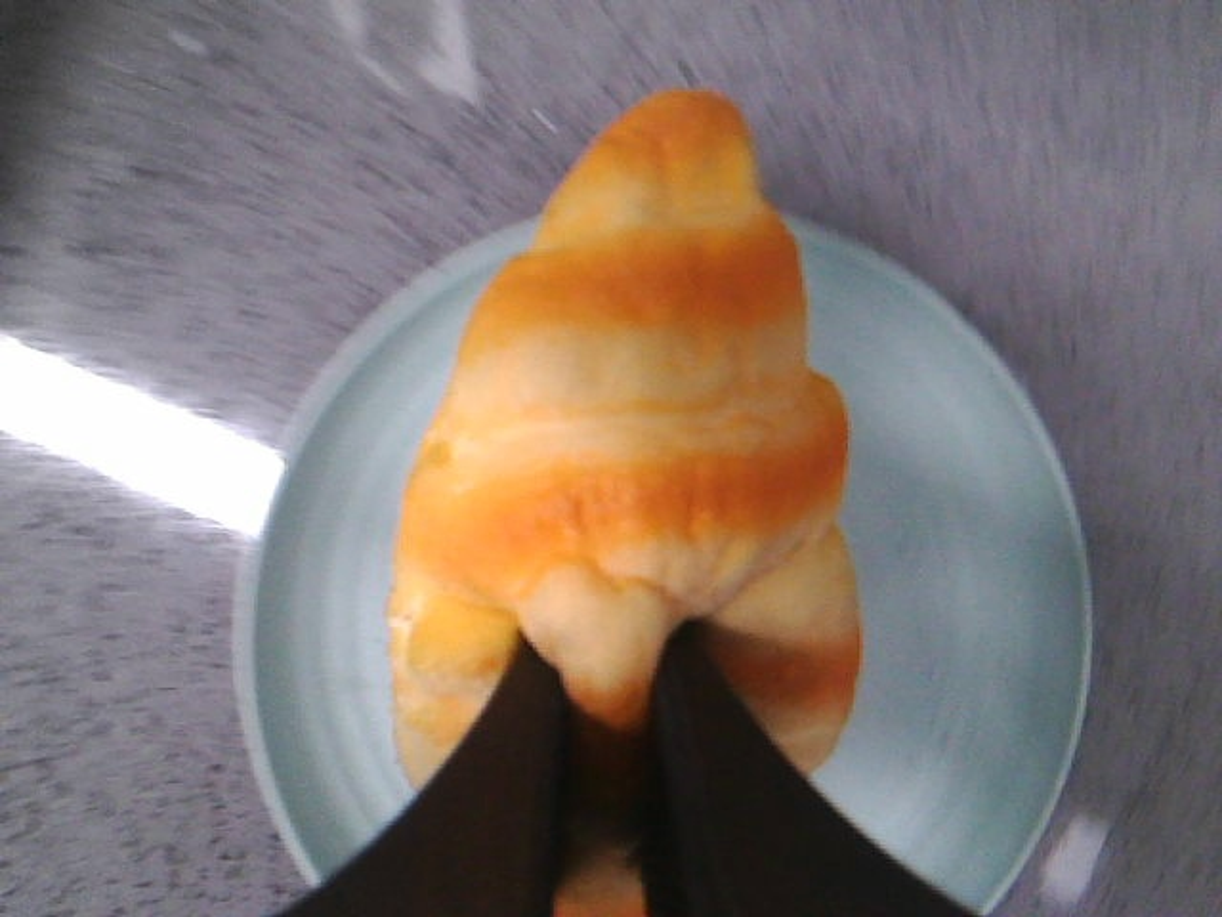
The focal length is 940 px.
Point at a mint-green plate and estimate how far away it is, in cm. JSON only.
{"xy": [948, 765], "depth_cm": 25.4}
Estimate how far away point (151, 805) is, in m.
0.241
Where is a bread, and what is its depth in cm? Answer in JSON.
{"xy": [631, 469], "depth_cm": 11.1}
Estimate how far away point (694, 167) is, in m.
0.123
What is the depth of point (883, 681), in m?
0.252
